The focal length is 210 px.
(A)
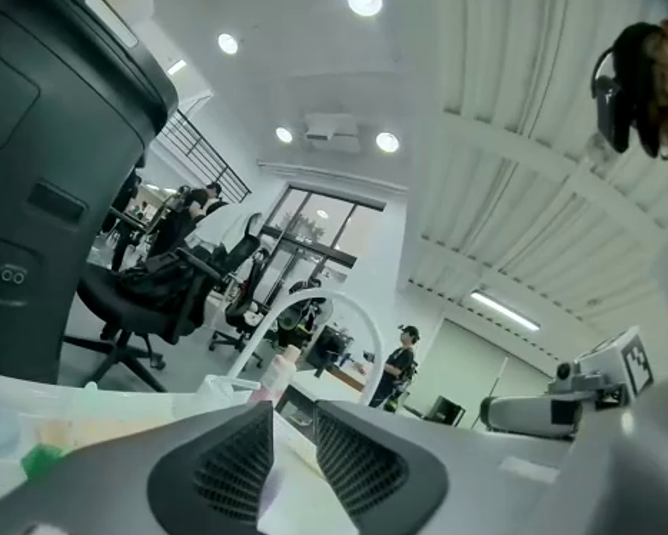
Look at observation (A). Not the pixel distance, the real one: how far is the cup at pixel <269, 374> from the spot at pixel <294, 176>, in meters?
6.97 m

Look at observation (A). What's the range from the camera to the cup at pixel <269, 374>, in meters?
0.41 m

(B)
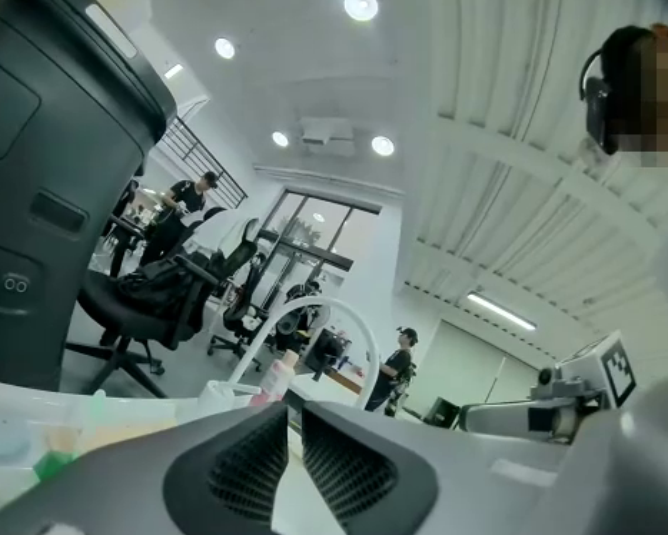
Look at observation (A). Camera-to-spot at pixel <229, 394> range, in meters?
0.29 m

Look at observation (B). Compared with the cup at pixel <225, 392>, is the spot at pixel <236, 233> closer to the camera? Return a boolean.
False

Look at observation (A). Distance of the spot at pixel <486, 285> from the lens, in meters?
3.05 m

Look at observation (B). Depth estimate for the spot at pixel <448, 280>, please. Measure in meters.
3.73 m

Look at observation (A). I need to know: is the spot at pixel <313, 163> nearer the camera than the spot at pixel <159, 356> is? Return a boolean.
False

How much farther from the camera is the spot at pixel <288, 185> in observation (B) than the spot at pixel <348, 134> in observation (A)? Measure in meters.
1.56 m

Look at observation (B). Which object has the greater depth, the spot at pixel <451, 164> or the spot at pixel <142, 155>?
The spot at pixel <451, 164>

